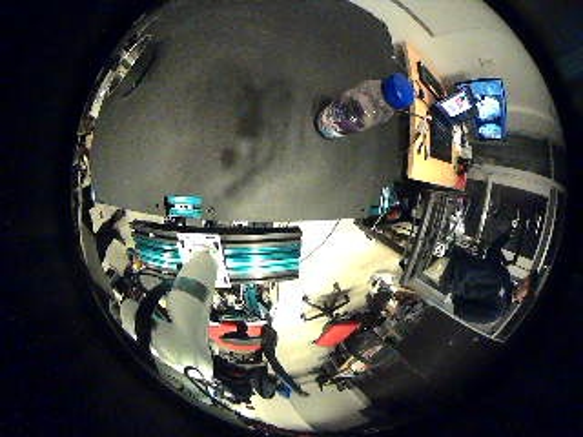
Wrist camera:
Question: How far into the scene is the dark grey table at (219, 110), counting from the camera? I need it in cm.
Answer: around 21.9 cm

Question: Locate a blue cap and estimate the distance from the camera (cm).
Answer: (398, 90), 10.9 cm

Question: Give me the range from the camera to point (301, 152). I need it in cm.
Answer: around 29.3 cm

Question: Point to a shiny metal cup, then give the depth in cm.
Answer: no shiny metal cup in this image

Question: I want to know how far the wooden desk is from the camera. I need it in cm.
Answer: around 55.7 cm

